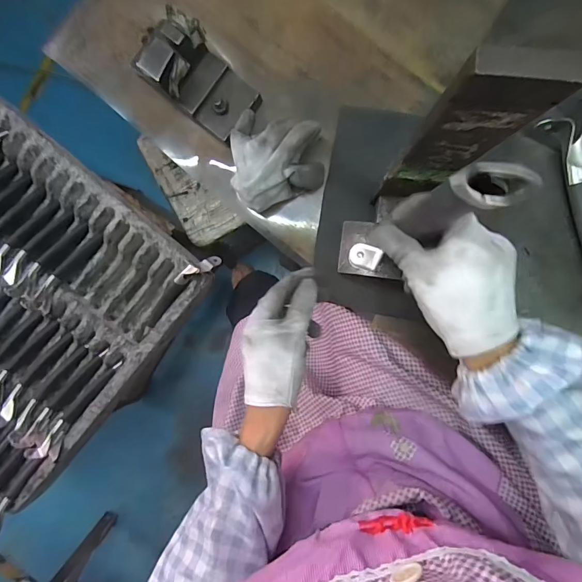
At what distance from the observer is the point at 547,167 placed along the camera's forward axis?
398 mm

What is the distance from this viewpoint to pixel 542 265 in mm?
404

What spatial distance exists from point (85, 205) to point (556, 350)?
0.721 meters

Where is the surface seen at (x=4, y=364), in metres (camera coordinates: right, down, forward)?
(-0.497, 0.127, 0.682)

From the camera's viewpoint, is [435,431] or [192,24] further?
[435,431]

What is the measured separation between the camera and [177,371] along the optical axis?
128.8cm

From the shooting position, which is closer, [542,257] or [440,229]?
[440,229]

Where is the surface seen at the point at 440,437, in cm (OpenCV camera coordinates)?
(15.9, 15.6, 41.9)

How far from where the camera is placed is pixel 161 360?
124.4 centimetres

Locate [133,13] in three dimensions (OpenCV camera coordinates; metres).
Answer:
(-0.176, -0.310, 0.440)

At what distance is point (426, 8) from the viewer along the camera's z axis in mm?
418

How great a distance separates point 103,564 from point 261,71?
5.564 feet

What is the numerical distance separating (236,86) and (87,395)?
575mm

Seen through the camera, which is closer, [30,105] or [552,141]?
[552,141]

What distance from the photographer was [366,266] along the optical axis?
1.191ft

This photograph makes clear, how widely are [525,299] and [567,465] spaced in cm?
17.7

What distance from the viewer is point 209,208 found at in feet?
2.738

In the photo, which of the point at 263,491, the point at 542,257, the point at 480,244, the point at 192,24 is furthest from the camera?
the point at 542,257

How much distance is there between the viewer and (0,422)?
65.1 cm

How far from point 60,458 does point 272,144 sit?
640 mm

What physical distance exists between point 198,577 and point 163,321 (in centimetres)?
41.5

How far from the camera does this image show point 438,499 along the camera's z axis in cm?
34.2

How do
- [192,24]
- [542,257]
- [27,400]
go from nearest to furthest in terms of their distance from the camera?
[192,24]
[542,257]
[27,400]
